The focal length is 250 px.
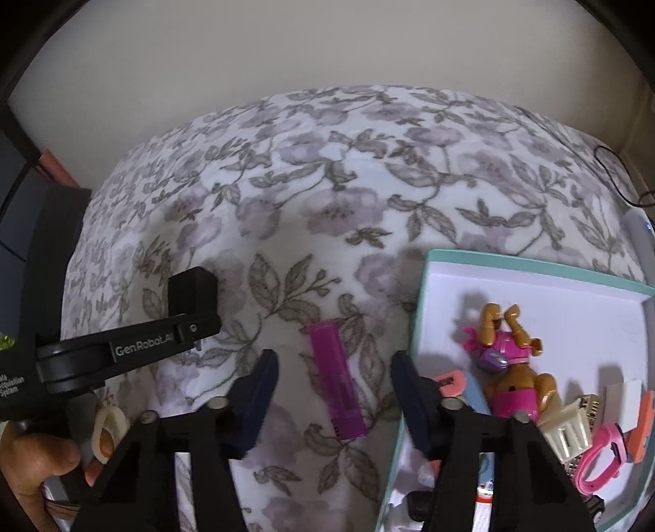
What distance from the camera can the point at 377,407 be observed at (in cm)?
15.0

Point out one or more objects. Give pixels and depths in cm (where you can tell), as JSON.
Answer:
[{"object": "purple tube", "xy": [338, 379], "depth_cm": 15.4}, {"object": "pink strap", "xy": [602, 458]}, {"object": "teal-rimmed box", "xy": [532, 268], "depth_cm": 13.8}]

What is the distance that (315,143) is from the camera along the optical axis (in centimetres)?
25.8

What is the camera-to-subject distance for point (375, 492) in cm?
12.5

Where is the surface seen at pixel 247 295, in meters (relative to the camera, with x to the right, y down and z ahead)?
(-0.071, 0.006, 0.202)

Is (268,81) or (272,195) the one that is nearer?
(272,195)

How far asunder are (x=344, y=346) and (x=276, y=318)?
0.185ft

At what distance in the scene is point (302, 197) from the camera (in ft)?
0.761

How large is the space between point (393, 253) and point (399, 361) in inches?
4.18

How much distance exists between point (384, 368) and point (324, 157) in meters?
0.215

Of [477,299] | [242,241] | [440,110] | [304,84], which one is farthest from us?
[304,84]

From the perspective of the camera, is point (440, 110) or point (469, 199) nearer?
point (469, 199)

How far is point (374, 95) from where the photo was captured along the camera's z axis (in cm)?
29.8

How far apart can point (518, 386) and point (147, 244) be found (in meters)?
0.400

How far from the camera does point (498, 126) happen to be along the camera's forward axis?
0.752 feet

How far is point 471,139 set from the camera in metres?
0.224

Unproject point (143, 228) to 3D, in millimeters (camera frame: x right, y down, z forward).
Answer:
(-267, -85, 276)

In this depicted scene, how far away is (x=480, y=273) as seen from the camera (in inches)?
6.21
